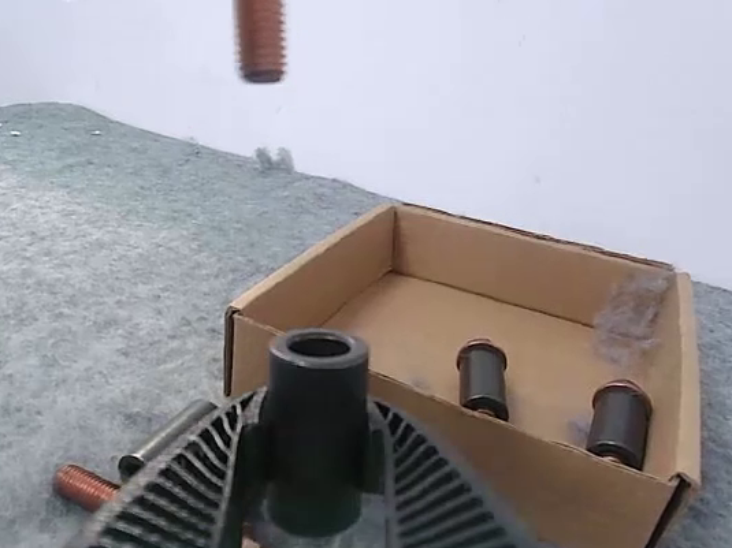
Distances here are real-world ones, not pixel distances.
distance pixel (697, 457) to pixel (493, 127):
31.0 cm
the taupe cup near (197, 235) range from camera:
no taupe cup visible
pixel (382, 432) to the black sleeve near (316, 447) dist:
1.2 cm
